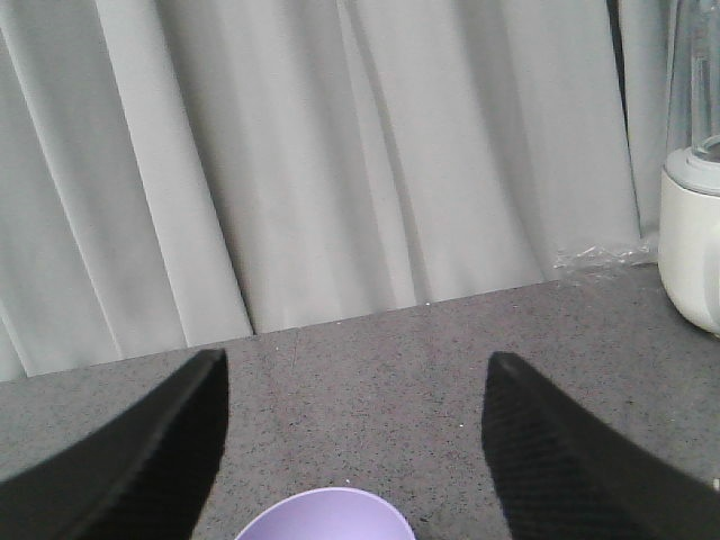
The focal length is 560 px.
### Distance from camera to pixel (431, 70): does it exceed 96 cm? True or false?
False

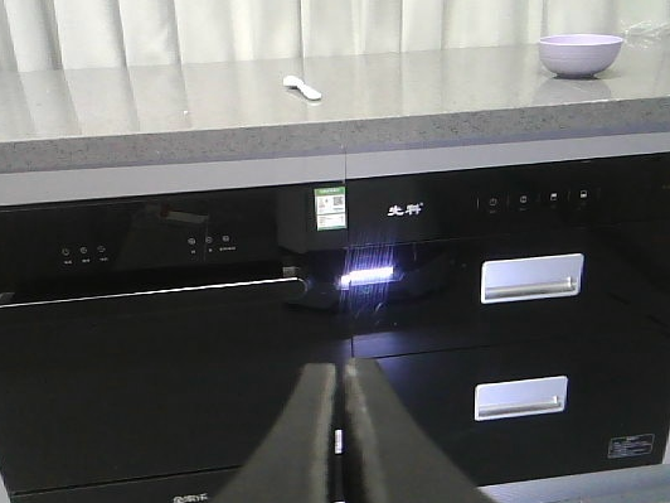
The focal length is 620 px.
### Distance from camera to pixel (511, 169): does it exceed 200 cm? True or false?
False

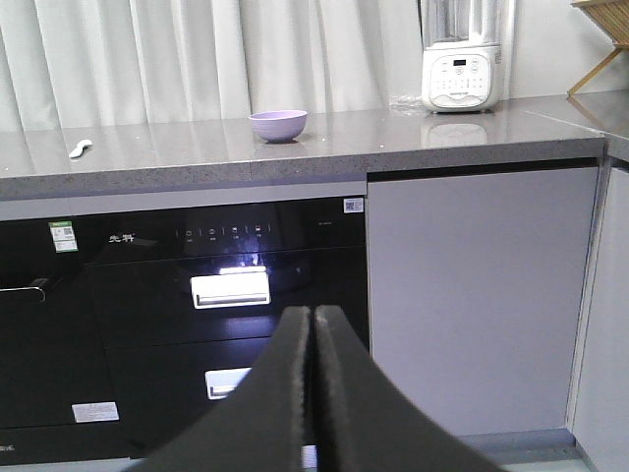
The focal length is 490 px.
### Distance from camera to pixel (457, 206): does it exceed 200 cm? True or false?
False

